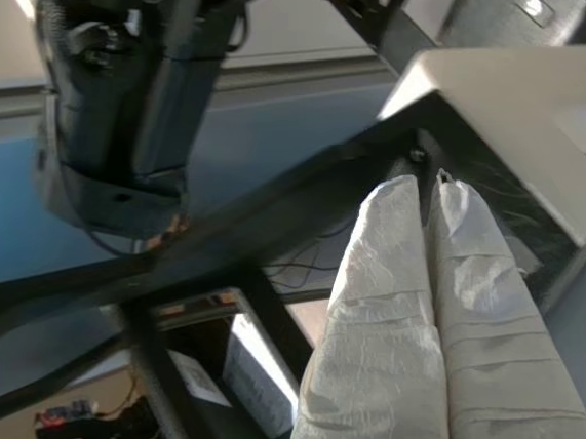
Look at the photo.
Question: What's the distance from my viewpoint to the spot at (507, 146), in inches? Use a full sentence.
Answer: Relative to the camera, the spot at (507, 146) sits at a depth of 9.2 in.

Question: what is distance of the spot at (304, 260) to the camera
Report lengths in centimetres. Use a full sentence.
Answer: The distance between the lens and the spot at (304, 260) is 25.6 cm.

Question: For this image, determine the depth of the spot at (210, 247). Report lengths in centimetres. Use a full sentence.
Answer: Seen from the camera, the spot at (210, 247) lies at a depth of 23.0 cm.

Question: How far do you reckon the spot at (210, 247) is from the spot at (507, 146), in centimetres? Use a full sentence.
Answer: The distance separating the spot at (210, 247) and the spot at (507, 146) is roughly 11.0 cm.

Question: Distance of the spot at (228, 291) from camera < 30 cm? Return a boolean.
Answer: True

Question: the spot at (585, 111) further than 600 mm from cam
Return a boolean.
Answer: False

